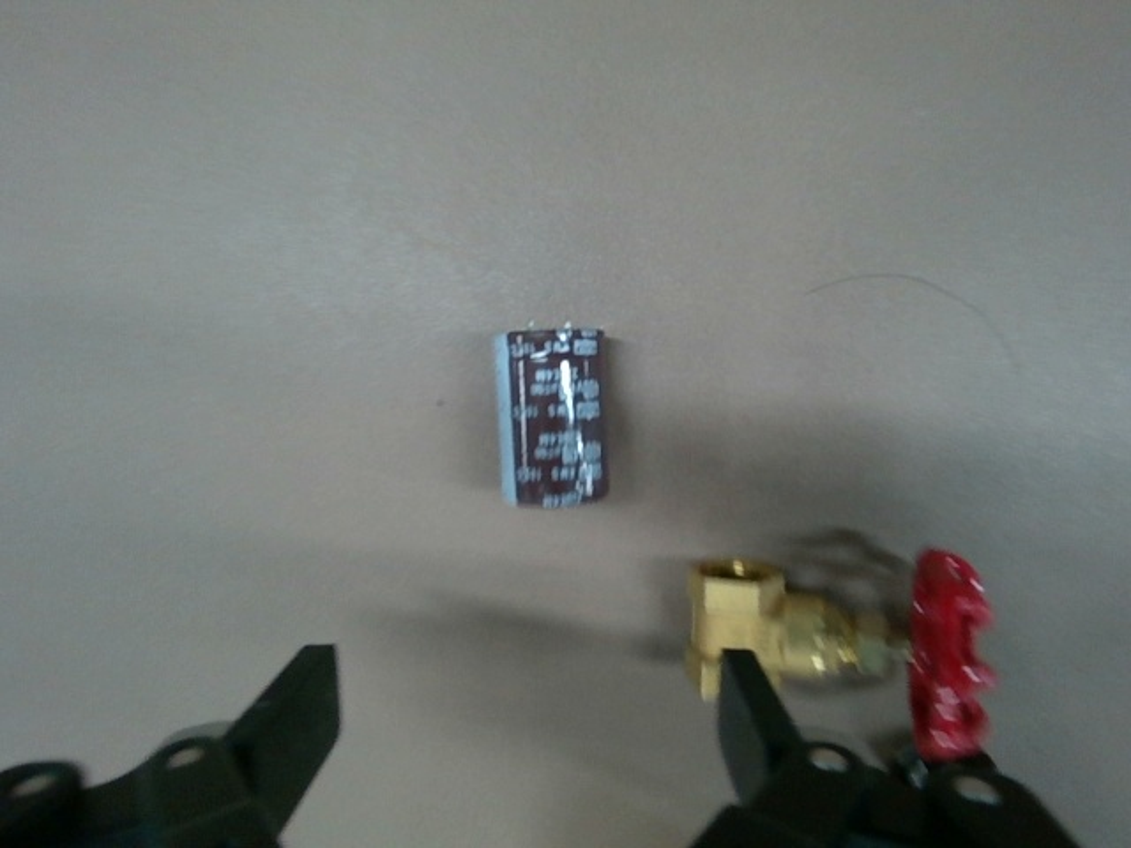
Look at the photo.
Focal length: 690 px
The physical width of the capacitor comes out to 0.03 metres.
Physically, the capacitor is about 0.05 metres in length.
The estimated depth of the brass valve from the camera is 0.18 metres.
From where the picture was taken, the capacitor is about 0.18 metres away.
